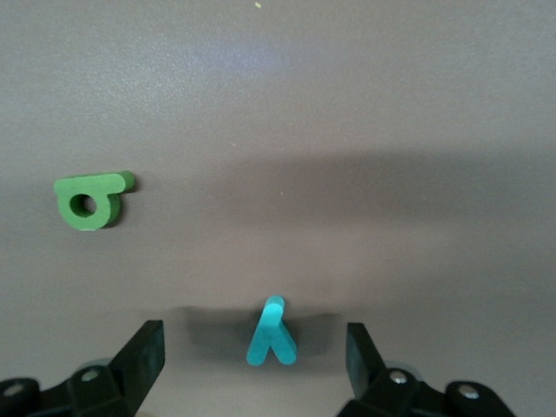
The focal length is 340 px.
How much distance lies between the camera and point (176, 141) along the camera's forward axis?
14.4 cm

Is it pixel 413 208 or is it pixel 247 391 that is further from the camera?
pixel 247 391

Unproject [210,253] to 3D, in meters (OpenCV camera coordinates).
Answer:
(-0.032, 0.020, 0.155)

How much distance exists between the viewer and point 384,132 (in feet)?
0.455

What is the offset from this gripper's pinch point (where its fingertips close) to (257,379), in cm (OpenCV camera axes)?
(-0.1, 2.7, 0.7)

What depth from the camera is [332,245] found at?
0.496 feet

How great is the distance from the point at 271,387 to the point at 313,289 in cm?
5.9

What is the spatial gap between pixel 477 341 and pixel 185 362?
144 mm

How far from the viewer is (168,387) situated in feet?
0.573

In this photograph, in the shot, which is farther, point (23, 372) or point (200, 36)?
point (23, 372)

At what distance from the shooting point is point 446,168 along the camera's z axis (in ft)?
0.462

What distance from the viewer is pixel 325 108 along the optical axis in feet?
0.451

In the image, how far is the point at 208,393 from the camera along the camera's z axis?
17.4cm

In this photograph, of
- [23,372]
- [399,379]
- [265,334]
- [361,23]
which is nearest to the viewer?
[399,379]

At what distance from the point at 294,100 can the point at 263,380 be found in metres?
0.137

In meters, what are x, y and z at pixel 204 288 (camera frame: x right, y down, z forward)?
(-0.036, 0.038, 0.160)

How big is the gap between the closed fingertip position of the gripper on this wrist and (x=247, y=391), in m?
0.036

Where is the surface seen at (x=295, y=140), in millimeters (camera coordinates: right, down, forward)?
(7, -29, 141)

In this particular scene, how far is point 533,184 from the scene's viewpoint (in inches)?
5.53

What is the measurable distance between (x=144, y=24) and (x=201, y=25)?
0.076 feet

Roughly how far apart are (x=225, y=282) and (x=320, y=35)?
114mm

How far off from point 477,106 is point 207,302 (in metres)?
0.146

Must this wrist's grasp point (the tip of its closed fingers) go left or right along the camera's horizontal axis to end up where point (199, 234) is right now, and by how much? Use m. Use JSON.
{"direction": "left", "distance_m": 0.026}

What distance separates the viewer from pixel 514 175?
14.0 cm

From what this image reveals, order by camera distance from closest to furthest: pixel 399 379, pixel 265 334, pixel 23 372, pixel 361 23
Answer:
1. pixel 399 379
2. pixel 361 23
3. pixel 265 334
4. pixel 23 372

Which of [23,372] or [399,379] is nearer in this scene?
[399,379]

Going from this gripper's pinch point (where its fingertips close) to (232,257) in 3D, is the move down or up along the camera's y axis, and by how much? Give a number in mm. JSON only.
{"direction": "up", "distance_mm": 38}
